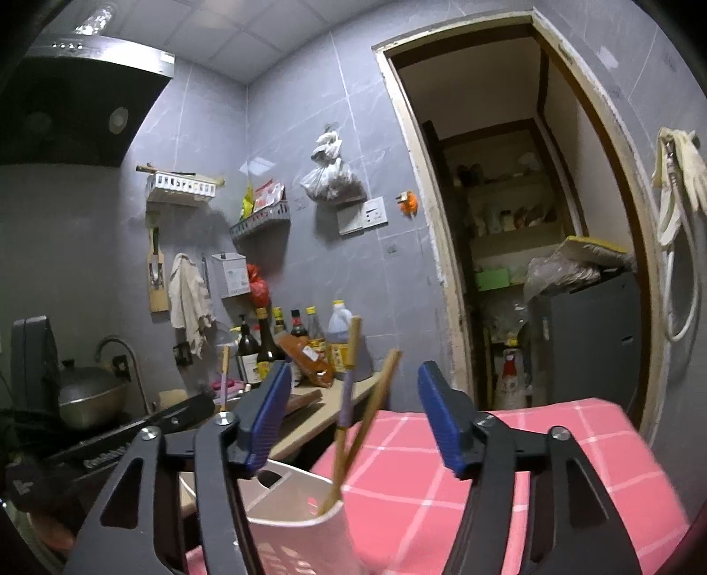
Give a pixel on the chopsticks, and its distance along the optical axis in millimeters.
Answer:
[341, 444], 152 millimeters

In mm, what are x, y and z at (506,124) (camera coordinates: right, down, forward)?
(1204, -1326, 1536)

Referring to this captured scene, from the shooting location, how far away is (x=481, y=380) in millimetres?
1399

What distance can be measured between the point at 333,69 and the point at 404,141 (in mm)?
543

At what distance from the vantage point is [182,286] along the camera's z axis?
790 mm

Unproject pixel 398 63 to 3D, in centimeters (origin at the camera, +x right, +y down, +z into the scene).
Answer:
(20.2, -97.8, 82.1)

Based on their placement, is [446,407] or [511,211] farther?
[511,211]

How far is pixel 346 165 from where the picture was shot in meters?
0.820

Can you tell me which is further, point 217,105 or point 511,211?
point 511,211

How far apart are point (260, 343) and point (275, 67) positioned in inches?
55.86

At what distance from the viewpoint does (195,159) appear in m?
0.895

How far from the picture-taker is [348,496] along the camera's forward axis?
0.272 metres

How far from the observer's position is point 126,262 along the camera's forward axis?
2.103 ft

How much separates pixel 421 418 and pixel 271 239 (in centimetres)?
89.2

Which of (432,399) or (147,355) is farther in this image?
(147,355)

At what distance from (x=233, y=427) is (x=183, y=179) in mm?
949

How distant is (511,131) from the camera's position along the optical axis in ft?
5.066

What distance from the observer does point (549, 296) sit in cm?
89.5
